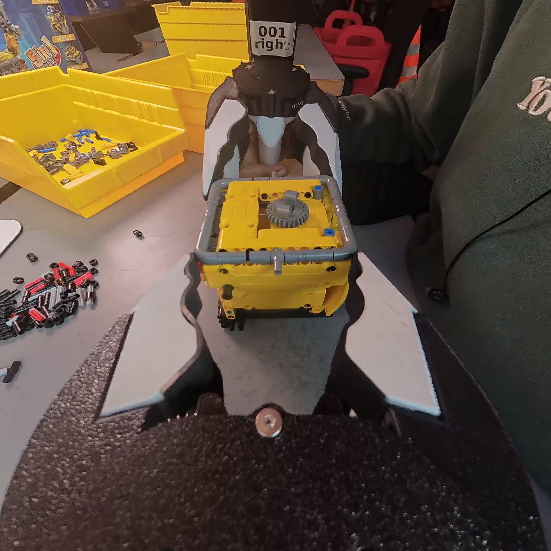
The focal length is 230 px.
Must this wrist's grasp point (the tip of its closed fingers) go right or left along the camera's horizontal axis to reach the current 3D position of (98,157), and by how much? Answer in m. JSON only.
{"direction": "left", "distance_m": 0.309}

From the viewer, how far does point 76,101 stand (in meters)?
0.45

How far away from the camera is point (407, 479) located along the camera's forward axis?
0.144 feet

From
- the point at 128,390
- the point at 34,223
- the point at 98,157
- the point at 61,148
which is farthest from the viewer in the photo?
the point at 61,148

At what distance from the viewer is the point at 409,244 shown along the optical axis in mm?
280

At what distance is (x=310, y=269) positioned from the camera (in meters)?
0.14

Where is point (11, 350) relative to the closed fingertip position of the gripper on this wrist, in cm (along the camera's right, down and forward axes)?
(-22.8, 7.9, 4.7)

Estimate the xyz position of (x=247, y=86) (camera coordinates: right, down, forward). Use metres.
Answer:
(-0.026, -0.171, 0.209)

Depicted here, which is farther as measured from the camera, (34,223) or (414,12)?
(414,12)

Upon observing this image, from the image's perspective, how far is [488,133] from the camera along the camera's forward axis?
0.18m

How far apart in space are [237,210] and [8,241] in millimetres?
319

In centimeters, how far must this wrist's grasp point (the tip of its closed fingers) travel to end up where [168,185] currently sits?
29.8

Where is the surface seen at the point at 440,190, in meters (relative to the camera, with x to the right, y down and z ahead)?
(0.171, -0.088, 0.240)

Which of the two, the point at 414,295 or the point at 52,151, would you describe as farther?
the point at 52,151

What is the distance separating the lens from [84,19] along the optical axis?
2.022 ft

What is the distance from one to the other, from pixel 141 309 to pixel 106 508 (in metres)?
0.06

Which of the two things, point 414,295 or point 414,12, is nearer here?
point 414,295

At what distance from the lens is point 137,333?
3.08 inches

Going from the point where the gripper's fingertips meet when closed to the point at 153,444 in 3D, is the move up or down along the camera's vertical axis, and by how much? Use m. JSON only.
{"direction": "down", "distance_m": 0.050}

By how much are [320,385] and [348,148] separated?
1.031 ft

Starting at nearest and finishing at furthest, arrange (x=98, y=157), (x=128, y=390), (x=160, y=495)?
1. (x=160, y=495)
2. (x=128, y=390)
3. (x=98, y=157)

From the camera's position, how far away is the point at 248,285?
0.15 m

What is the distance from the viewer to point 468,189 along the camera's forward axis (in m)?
0.19

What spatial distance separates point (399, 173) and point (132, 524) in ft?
1.38

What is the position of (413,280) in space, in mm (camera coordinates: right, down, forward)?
(149, 6, 248)

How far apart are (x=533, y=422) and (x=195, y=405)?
0.21m

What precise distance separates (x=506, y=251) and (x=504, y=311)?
41mm
